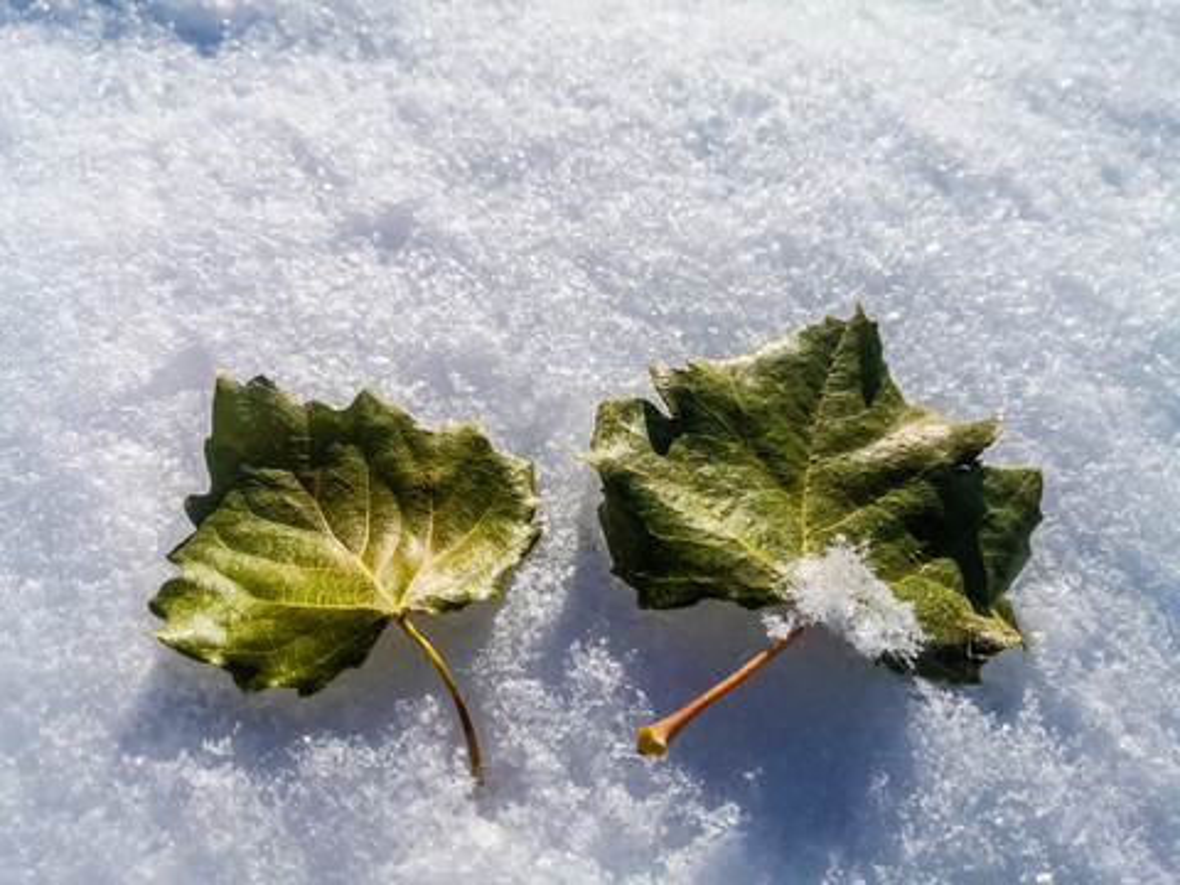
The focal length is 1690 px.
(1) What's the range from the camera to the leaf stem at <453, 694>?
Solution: 31.8 centimeters from the camera.
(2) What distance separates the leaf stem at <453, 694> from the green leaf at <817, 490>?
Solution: 8.0 centimeters
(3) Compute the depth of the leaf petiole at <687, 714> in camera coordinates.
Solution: That's 31.5 centimeters.
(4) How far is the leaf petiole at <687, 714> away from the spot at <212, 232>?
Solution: That's roughly 14.9 centimeters.
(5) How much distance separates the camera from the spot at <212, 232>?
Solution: 36.9 centimeters.
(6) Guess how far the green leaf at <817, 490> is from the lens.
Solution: The depth is 32.7 centimeters.
